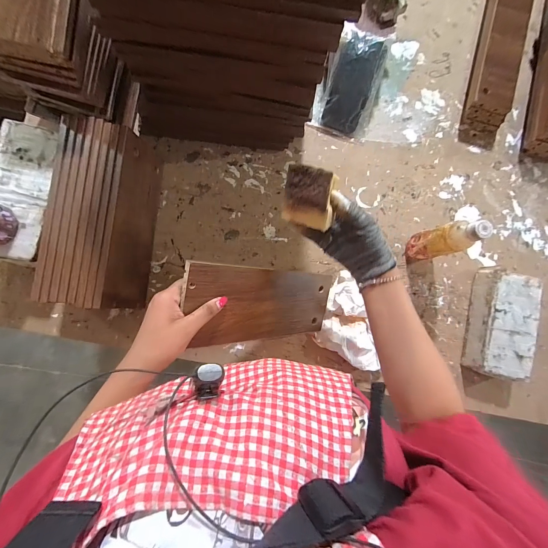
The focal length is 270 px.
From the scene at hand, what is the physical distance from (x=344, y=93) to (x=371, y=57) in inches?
2.86

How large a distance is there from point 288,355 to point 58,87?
1.931ft

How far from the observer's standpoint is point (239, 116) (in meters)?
0.55

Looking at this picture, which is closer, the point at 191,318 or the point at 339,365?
the point at 191,318

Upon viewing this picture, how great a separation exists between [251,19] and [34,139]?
15.39 inches

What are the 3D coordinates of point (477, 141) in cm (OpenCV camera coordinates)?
(47.8, -31.1, 63.6)

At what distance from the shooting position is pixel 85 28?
38.9cm

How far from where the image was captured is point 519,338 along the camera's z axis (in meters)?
0.54

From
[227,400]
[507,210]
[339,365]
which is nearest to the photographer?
[227,400]

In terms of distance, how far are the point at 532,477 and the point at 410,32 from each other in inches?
90.15

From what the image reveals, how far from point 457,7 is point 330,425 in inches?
38.03

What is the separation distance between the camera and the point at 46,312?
0.51 m

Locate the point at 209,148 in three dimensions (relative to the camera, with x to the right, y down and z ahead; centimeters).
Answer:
(-13.8, -26.7, 57.8)

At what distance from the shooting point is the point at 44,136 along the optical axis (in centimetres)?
44.7

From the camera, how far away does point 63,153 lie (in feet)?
1.41

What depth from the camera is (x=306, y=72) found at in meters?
0.41

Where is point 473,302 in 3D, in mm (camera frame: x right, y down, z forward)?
(431, 62, 587)

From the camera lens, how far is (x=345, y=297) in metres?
0.55

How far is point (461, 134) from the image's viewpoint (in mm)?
634

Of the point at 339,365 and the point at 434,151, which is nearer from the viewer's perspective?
the point at 339,365

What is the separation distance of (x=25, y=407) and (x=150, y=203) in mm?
1454

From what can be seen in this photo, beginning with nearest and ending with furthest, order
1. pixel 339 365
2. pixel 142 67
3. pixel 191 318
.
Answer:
1. pixel 191 318
2. pixel 142 67
3. pixel 339 365

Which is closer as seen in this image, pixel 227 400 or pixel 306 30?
pixel 227 400
